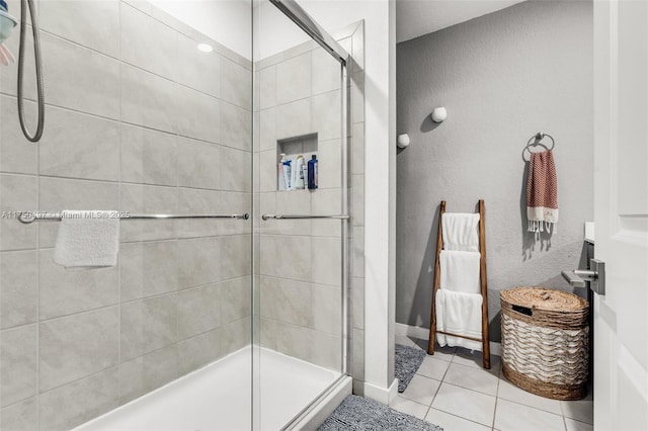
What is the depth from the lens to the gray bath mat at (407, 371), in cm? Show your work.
Opposite edges: (409, 346), (401, 393)
True span across the view ~ 31.3 cm
Span in the image = sqrt((409 - 401)**2 + (393 - 346)**2) = 48 px
Focal length ~ 320 px
Distance = focal length * true span / span in the image = 320 * 31.3 / 48 = 208.7 cm
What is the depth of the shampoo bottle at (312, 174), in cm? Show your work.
Opposite edges: (312, 154), (312, 189)
True span across the view ~ 17.2 cm
Span in the image = 189 - 154 = 35 px
Distance = focal length * true span / span in the image = 320 * 17.2 / 35 = 157.3 cm
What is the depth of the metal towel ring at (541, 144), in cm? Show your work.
Opposite edges: (521, 155), (555, 140)
True span across the view ~ 24.3 cm
Span in the image = sqrt((555 - 521)**2 + (155 - 140)**2) = 37 px
Distance = focal length * true span / span in the image = 320 * 24.3 / 37 = 210.2 cm
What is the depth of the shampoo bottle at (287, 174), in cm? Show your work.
Opposite edges: (287, 159), (287, 189)
True span across the view ~ 13.5 cm
Span in the image = 189 - 159 = 30 px
Distance = focal length * true span / span in the image = 320 * 13.5 / 30 = 144.0 cm
